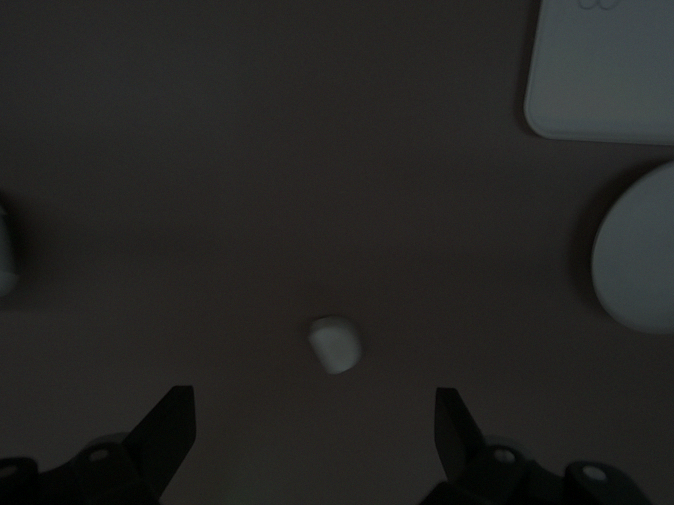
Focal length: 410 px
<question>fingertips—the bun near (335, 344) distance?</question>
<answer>about 12.3 inches</answer>
